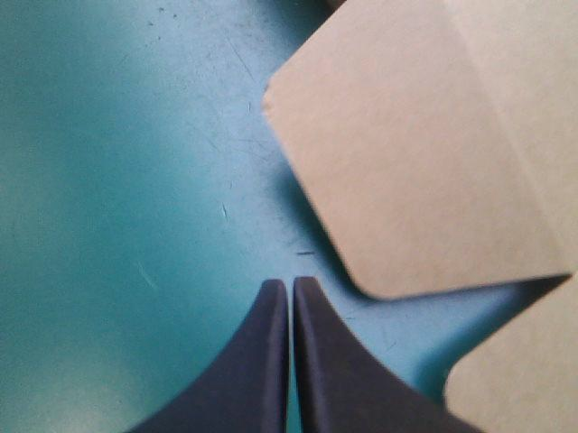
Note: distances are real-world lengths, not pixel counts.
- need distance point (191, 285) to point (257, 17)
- 175 millimetres
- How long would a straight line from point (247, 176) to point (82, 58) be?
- 130 millimetres
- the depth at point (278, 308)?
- Maybe 98 millimetres.
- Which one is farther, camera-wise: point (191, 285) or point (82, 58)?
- The farther one is point (82, 58).
